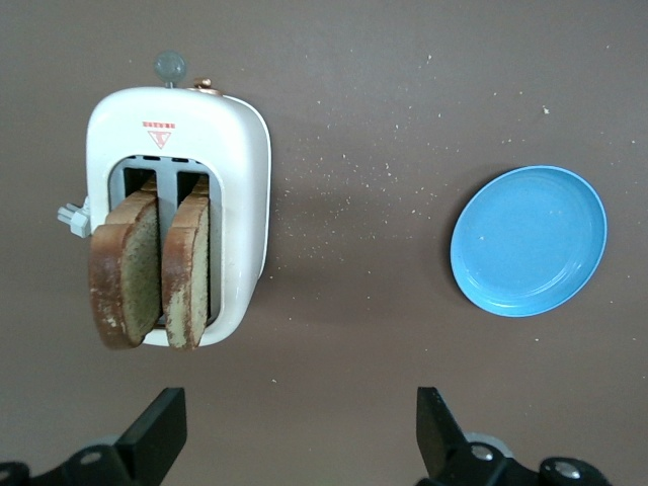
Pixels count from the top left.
Prompt: Tell me the horizontal and vertical moves to align the end effector with the bread at <125, 247>.
Response: The offset is 124 millimeters left and 53 millimeters up.

Prompt: Tell me the horizontal and vertical moves to align the end effector with the blue plate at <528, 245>.
Response: The offset is 269 millimeters right and 34 millimeters up.

Prompt: Would the hand remain short of the bread at <125, 247> following a 200 millimeters forward move along its axis?
Response: No.

Prompt: How much more must the gripper move forward for its fingers to be level with the blue plate?
Response: Estimated 346 millimeters.

